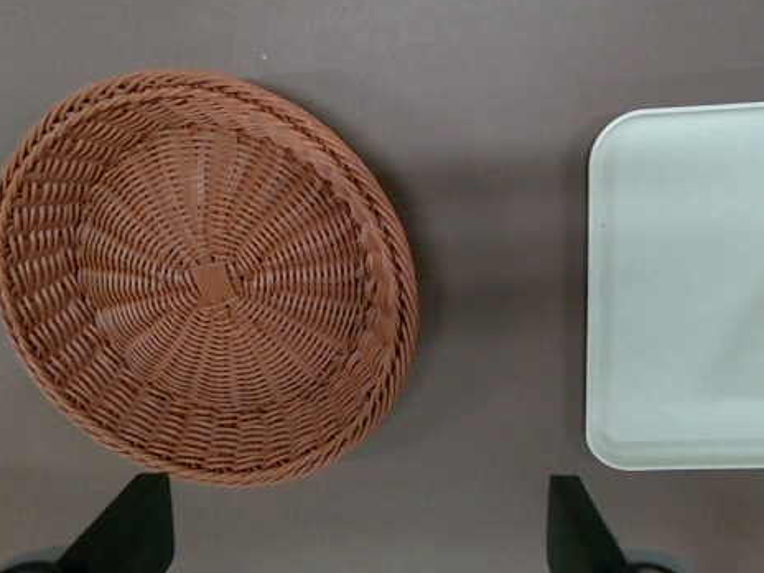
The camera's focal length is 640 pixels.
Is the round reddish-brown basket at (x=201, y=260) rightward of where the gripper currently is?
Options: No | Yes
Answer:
No
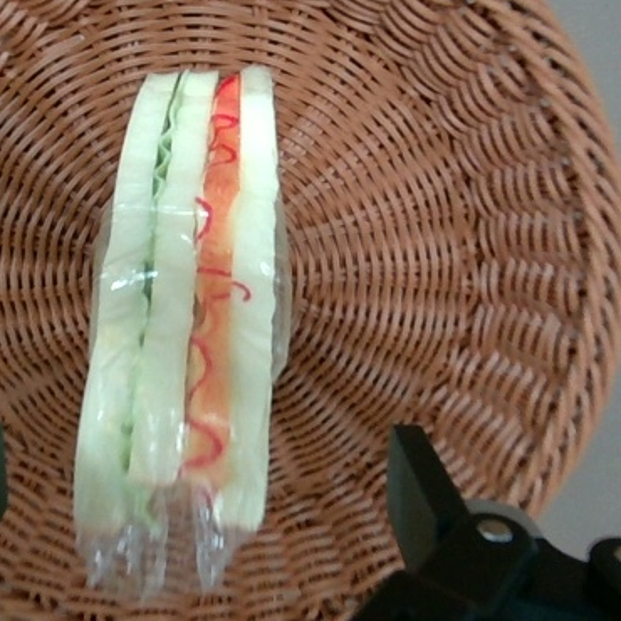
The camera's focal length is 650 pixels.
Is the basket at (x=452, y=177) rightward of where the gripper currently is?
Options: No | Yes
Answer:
Yes
